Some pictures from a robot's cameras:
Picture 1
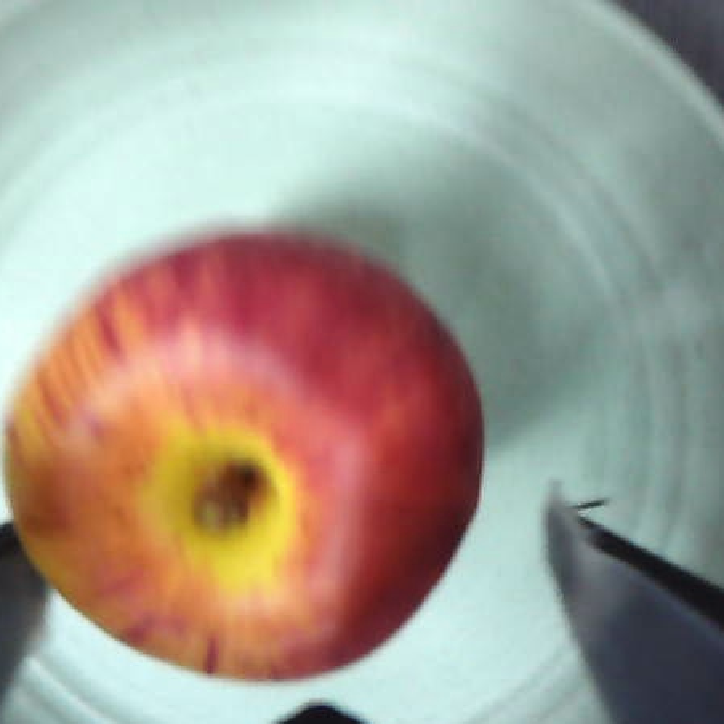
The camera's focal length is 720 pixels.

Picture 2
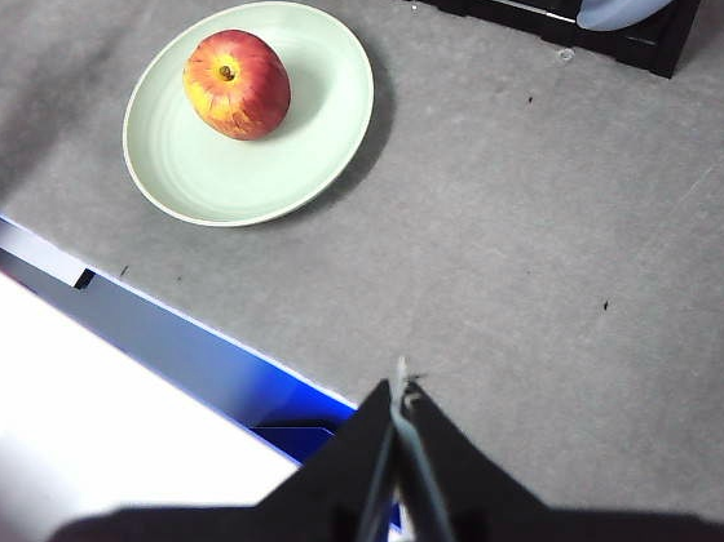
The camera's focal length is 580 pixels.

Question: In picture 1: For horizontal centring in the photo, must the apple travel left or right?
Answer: Right.

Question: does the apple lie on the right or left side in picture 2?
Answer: Left.

